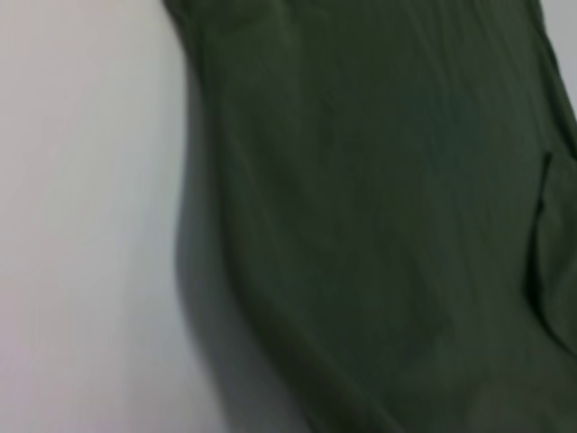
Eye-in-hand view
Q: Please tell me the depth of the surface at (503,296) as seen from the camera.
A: That's 0.383 meters.
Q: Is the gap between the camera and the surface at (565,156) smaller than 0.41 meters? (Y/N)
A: N
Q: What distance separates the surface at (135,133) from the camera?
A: Estimated at 0.196 meters.
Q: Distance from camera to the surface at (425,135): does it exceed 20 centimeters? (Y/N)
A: Y
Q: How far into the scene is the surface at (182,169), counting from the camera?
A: Roughly 0.207 meters.
